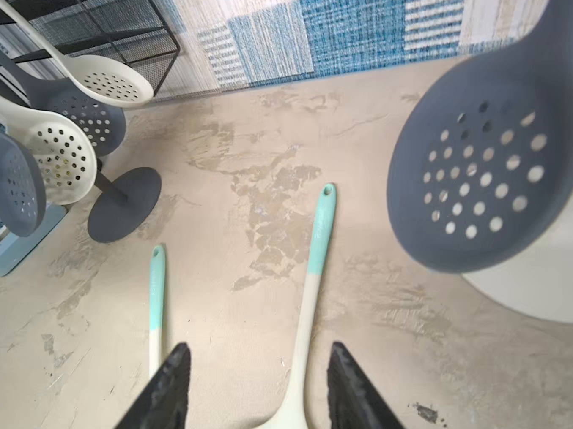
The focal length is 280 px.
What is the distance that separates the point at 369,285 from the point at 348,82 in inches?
11.79

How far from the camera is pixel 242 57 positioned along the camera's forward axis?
0.510m

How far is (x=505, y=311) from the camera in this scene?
9.58 inches

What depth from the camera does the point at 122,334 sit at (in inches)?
12.83

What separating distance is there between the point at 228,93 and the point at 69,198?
0.342 meters

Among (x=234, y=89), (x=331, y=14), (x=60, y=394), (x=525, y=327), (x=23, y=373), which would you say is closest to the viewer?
(x=525, y=327)

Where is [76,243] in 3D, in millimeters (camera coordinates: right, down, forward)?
(-343, 44, 436)

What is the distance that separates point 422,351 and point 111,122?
16.92 inches

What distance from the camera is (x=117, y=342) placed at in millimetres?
322

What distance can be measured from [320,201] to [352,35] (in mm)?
275

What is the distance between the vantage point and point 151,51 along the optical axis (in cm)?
51.9

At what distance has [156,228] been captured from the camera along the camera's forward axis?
401 mm

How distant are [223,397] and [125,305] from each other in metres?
0.174

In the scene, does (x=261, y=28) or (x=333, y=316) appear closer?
(x=333, y=316)

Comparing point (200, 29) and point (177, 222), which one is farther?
point (200, 29)

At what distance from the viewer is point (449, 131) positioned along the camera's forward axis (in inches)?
6.91

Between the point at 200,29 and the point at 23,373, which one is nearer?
the point at 23,373

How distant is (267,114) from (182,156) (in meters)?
0.159

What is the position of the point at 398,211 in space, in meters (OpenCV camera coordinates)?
(0.074, -0.002, 0.201)

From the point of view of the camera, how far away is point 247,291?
1.019ft

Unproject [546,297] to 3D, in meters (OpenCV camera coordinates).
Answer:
(0.194, 0.057, 0.238)

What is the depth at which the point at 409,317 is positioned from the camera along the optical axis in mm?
258

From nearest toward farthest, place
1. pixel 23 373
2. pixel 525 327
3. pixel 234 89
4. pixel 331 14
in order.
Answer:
pixel 525 327
pixel 23 373
pixel 331 14
pixel 234 89
